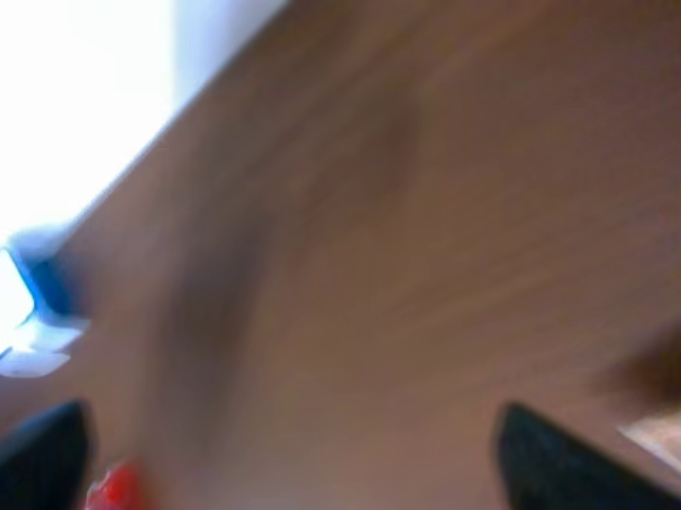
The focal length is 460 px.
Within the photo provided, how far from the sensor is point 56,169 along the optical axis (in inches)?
18.38

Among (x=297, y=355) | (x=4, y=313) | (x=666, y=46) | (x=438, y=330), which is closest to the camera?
(x=666, y=46)

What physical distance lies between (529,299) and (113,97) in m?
0.389

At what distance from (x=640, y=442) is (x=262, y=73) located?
36.4 centimetres

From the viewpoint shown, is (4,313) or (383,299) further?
(4,313)

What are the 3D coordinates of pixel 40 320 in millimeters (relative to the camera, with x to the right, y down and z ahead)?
(-349, 76, 501)

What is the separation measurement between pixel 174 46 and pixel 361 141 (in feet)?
0.642

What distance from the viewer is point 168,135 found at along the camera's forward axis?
1.507 feet

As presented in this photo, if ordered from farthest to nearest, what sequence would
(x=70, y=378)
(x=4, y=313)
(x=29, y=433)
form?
(x=70, y=378) → (x=4, y=313) → (x=29, y=433)

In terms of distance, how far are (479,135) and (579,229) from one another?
8.0 cm

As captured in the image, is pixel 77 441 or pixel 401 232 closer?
pixel 77 441

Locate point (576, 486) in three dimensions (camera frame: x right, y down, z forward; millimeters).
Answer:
(35, 35, 73)

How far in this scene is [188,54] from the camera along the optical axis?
0.404 meters

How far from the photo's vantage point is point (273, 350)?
1.242 ft

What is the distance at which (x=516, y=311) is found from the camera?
28.3cm

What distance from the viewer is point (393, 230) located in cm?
32.6

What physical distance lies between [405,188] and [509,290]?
0.094 m

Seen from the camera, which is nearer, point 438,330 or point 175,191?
point 438,330

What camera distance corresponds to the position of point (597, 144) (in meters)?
0.264

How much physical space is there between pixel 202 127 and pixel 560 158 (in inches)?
12.15

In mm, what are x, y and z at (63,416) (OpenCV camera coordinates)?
(-50, 30, 79)

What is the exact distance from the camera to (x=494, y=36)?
294mm

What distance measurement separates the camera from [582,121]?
268 mm
